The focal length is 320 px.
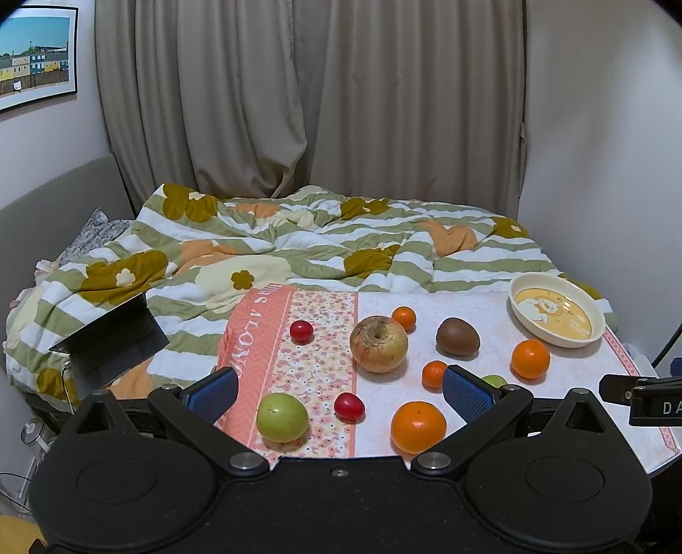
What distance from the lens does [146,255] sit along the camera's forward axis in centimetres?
92.9

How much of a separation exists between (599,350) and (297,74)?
1.501 metres

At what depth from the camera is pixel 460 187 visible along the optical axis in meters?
1.544

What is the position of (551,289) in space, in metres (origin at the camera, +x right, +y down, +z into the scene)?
(0.415, -0.016, 0.528)

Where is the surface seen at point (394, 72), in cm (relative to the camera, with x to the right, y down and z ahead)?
(25.2, -106.1, 121.1)

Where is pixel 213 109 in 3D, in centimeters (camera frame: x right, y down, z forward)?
(-58.6, -87.0, 119.6)

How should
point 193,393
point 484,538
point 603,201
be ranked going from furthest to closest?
point 603,201, point 193,393, point 484,538

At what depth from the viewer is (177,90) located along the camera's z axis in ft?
3.781

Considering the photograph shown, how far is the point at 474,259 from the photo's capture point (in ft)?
3.338

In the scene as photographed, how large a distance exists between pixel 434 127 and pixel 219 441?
1631 mm

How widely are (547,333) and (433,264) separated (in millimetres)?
609

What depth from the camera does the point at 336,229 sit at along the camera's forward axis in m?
1.170

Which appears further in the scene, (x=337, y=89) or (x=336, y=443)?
(x=337, y=89)

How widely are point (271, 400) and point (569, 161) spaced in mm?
1349

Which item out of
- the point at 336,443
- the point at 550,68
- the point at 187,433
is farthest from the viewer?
the point at 550,68

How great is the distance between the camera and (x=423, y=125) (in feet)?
4.377

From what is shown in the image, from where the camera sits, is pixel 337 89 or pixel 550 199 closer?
pixel 550 199

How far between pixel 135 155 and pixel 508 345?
1.787 meters

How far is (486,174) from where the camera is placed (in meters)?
1.474

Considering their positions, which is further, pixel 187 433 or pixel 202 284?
pixel 202 284

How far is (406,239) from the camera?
1.055 metres

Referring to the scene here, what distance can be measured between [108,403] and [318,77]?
1538 millimetres

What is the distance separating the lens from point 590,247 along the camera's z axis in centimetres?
90.6
